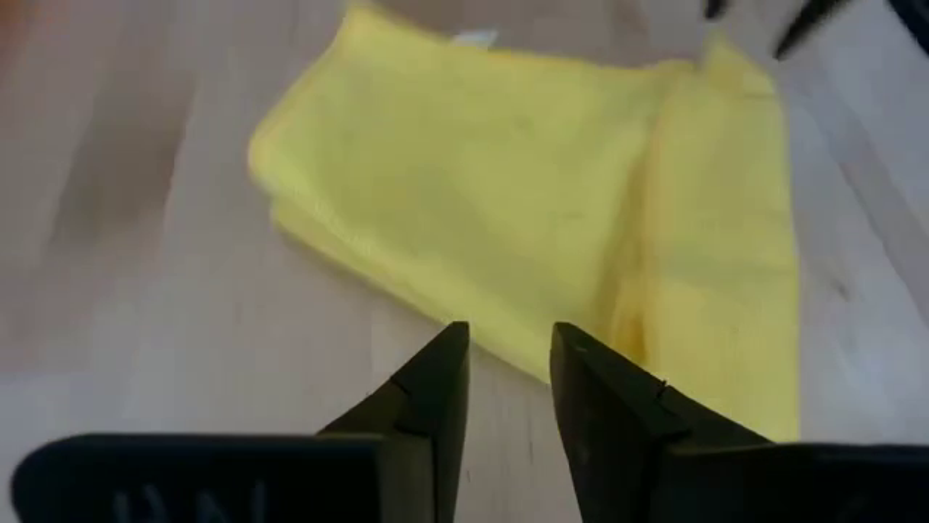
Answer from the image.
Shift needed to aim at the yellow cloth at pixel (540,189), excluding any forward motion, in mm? 23 millimetres to the right, 15 millimetres up
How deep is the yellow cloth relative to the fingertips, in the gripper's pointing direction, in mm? 118 millimetres
